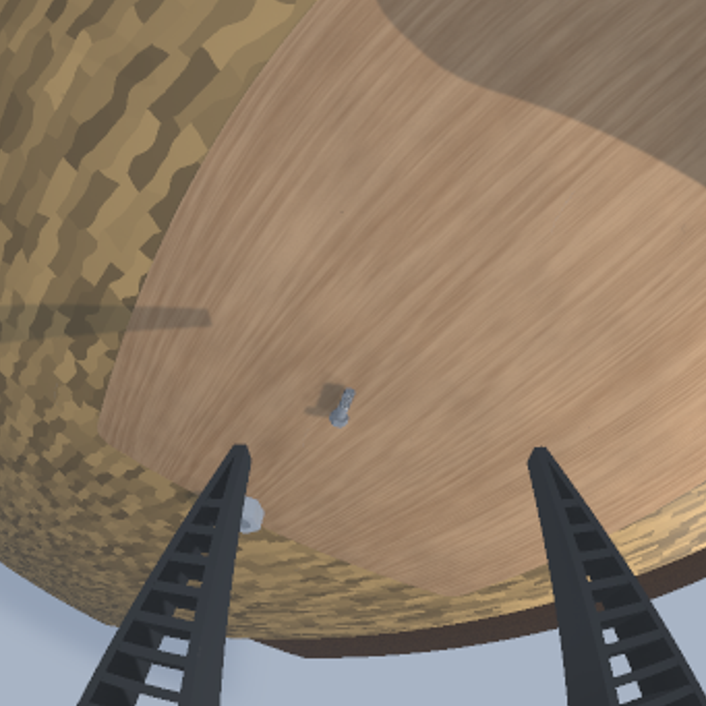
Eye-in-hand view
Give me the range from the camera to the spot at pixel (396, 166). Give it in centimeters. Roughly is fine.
About 15 cm from the camera.
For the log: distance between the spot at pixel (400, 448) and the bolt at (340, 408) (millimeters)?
Looks like 52 mm.
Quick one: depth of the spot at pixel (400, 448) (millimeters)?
It's about 242 mm away.
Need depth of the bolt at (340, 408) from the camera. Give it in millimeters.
216 mm from the camera.
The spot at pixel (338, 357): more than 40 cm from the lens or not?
No
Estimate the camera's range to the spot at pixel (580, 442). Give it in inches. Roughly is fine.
Estimated at 9 in.
